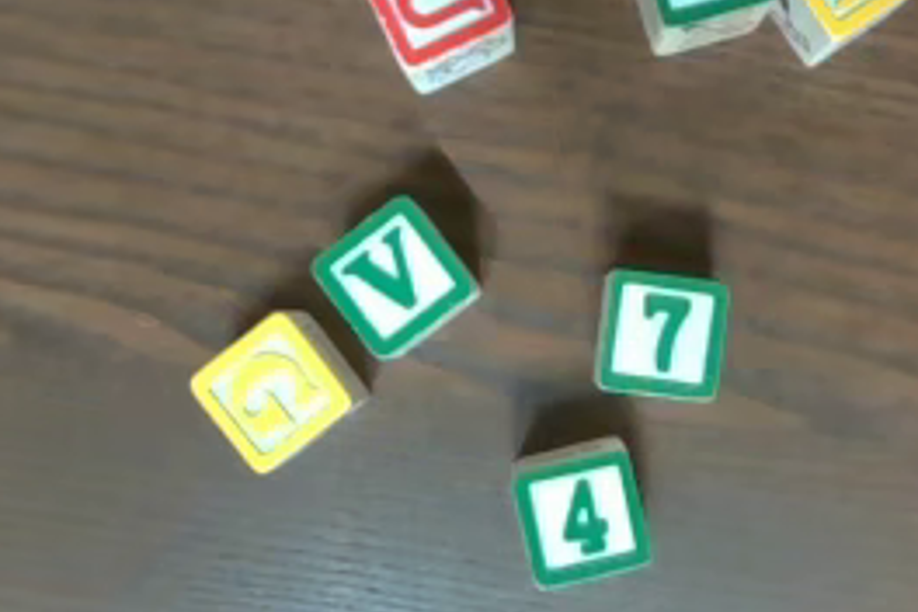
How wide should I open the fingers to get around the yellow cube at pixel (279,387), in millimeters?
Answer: ~33 millimeters.
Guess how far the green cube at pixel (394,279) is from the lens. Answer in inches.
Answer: ~11 inches.
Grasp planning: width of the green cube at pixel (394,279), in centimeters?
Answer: ~3 centimeters.
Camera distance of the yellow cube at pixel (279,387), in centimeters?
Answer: ~28 centimeters.
